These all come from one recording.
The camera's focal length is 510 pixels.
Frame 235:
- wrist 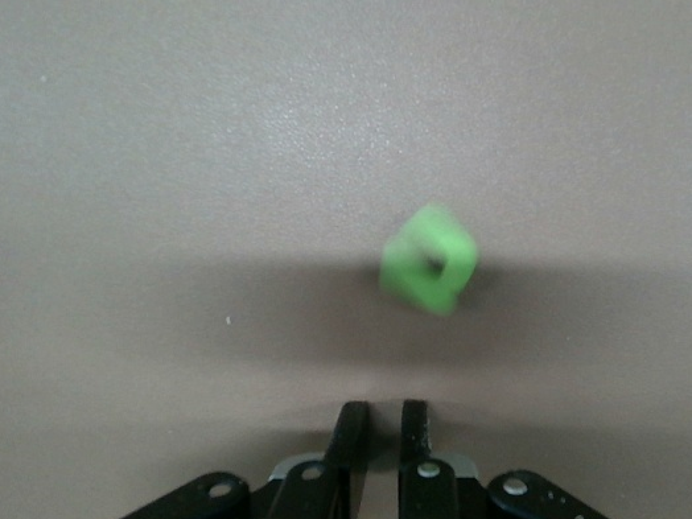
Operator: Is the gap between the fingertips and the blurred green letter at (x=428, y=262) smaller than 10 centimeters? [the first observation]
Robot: yes
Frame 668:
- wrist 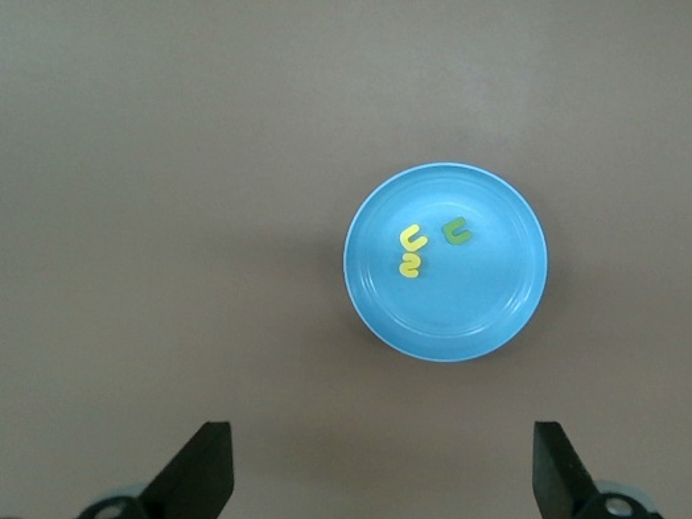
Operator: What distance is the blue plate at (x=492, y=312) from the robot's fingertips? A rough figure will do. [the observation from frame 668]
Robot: about 37 centimeters
